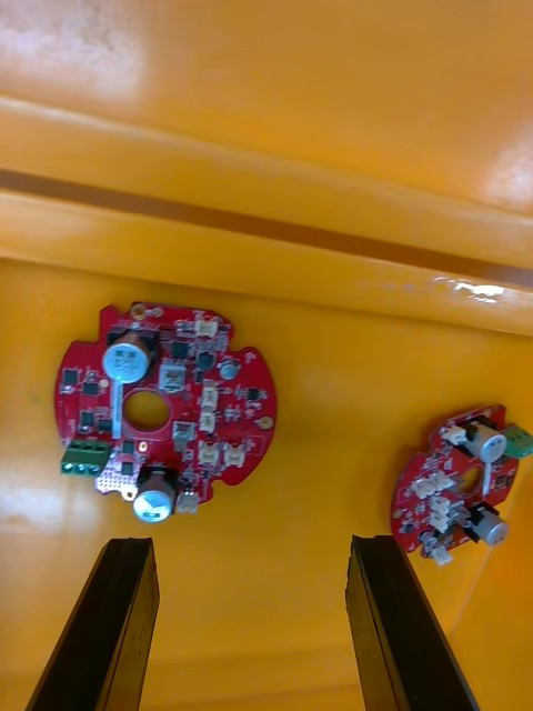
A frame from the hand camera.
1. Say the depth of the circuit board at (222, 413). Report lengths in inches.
about 7.1 in
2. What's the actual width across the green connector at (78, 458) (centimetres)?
about 1.7 cm
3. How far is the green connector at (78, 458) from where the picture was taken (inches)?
about 6.8 in
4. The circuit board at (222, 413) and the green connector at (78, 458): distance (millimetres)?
about 60 mm
